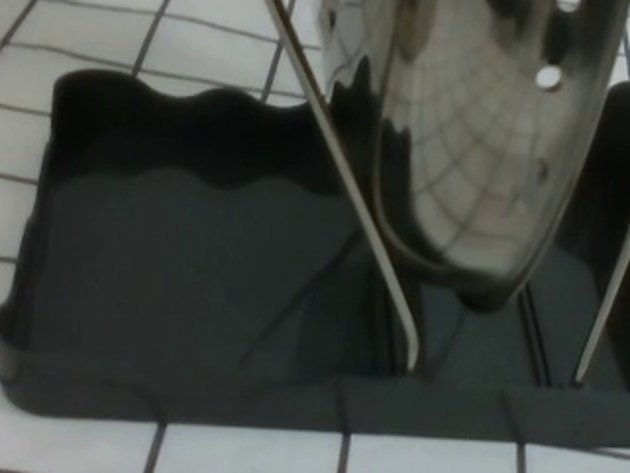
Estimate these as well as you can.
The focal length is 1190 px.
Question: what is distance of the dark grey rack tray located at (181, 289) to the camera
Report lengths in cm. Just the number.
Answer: 37.2

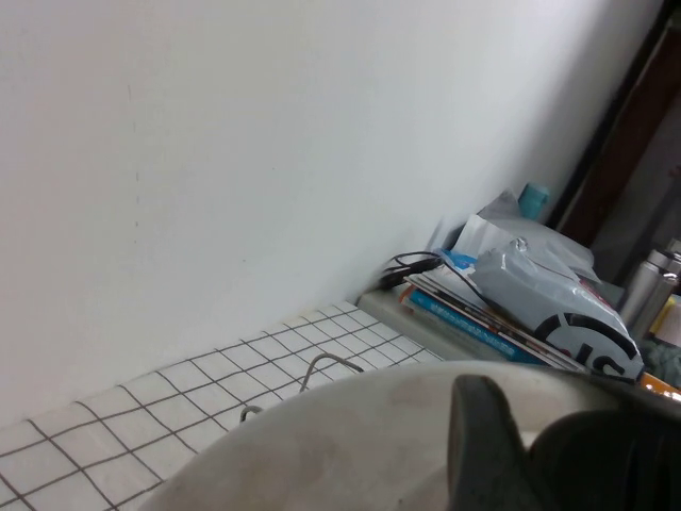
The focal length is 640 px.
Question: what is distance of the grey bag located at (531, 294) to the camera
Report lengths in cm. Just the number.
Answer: 96.9

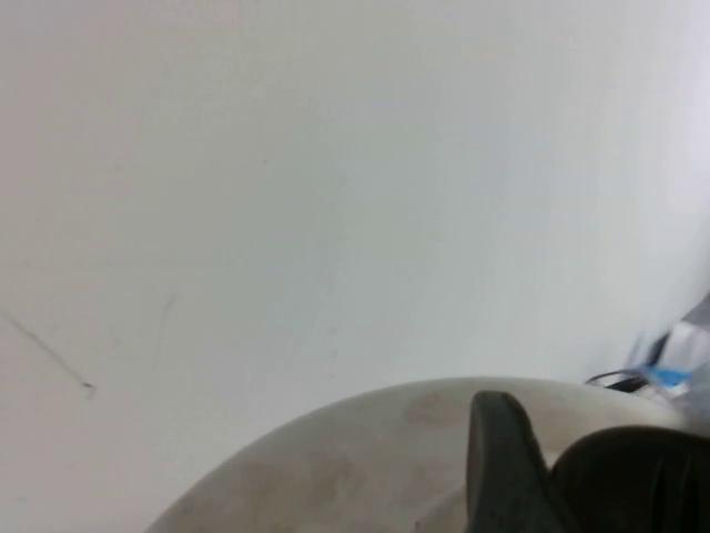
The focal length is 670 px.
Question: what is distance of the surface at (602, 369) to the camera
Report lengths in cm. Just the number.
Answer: 106.6

